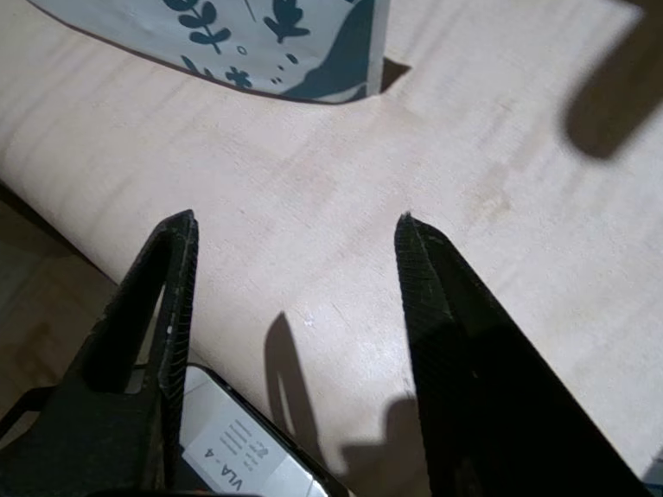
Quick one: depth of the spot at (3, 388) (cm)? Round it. about 106 centimetres
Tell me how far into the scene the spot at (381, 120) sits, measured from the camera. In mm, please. about 229 millimetres
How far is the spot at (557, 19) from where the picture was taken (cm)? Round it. about 23 centimetres
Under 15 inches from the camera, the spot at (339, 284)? yep
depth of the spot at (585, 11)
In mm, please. about 232 millimetres
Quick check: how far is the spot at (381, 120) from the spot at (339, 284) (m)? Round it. about 0.07 metres
